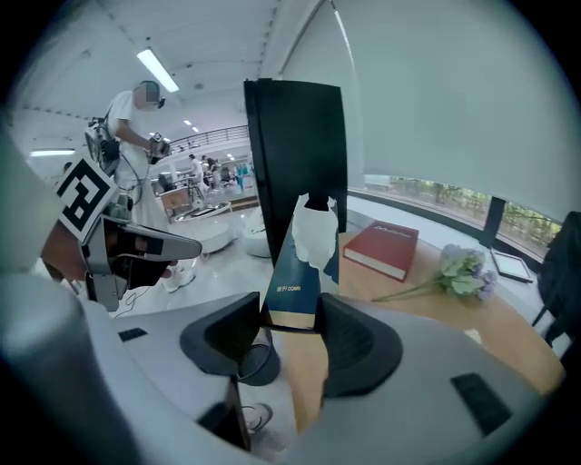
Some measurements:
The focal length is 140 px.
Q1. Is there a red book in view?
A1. yes

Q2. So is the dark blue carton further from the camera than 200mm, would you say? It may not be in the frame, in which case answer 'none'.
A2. no

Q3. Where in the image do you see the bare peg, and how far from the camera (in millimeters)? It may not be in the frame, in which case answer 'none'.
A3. none

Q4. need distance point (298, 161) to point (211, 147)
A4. approximately 5768mm

